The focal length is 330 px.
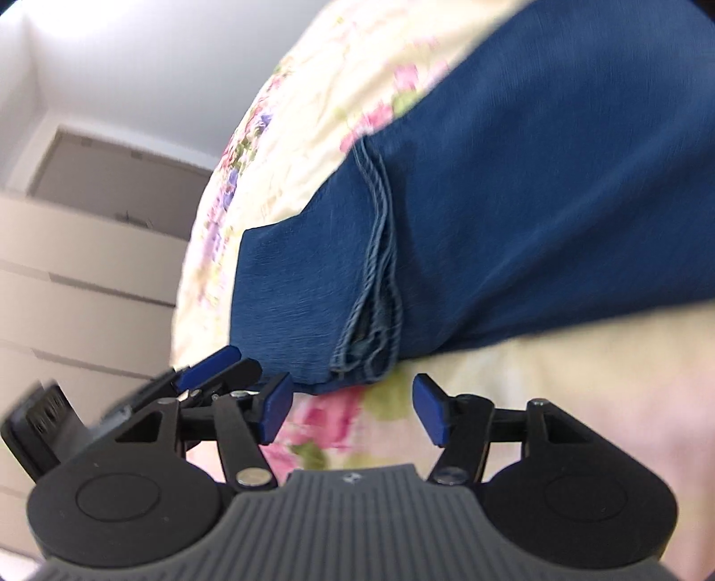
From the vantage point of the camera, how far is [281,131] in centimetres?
47.9

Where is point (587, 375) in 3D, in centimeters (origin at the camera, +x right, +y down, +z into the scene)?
(10.0, 3.2, 11.5)

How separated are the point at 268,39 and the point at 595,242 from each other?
220.2 cm

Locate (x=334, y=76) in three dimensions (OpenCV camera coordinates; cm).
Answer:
(-2.4, -29.1, 36.5)

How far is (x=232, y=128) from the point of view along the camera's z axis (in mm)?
2346

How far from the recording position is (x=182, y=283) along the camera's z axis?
793mm

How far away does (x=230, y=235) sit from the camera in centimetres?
54.7

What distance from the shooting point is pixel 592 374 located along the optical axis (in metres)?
0.114

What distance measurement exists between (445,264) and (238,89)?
244.1 centimetres

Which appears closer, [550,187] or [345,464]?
[550,187]

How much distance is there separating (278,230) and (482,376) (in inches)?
9.57

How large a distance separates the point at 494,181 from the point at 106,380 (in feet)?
6.293

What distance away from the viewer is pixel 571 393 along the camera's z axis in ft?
0.394

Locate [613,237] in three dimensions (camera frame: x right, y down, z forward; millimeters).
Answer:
(108, -26, 107)

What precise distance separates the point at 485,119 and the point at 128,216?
107.25 inches

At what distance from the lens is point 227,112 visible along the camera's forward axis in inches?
84.68

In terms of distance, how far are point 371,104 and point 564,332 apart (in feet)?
0.887

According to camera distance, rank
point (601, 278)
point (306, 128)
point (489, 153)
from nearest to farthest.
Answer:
point (601, 278), point (489, 153), point (306, 128)

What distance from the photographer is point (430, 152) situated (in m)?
0.205

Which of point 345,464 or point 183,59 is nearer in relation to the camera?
point 345,464

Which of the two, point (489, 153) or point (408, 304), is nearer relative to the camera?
point (489, 153)

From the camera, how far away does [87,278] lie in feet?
4.624

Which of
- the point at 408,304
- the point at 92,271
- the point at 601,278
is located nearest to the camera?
the point at 601,278
